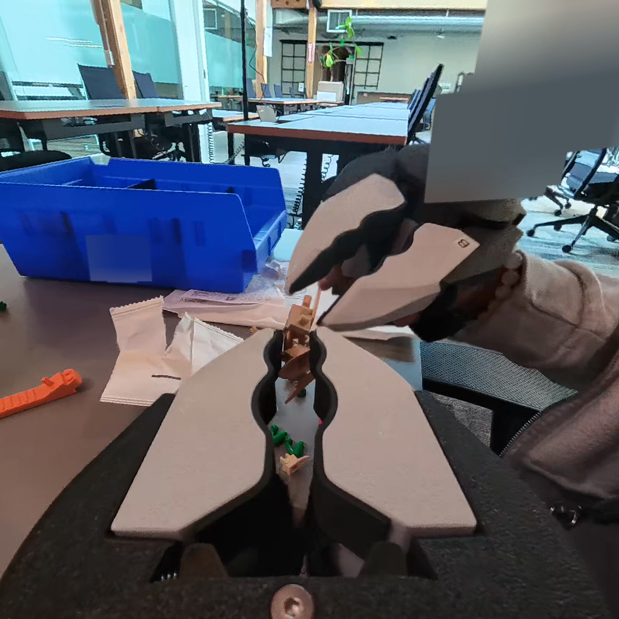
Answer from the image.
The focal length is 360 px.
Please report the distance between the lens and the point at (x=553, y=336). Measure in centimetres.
roughly 25.9 centimeters
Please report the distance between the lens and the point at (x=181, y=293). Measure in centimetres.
roughly 39.3 centimeters
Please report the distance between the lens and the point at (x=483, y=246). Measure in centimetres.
roughly 18.3 centimeters
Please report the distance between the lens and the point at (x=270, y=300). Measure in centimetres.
roughly 37.4 centimeters
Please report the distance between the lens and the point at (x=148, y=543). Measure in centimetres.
roughly 5.6 centimeters
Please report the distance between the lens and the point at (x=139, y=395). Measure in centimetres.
roughly 21.6 centimeters
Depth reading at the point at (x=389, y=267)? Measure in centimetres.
roughly 16.1 centimeters
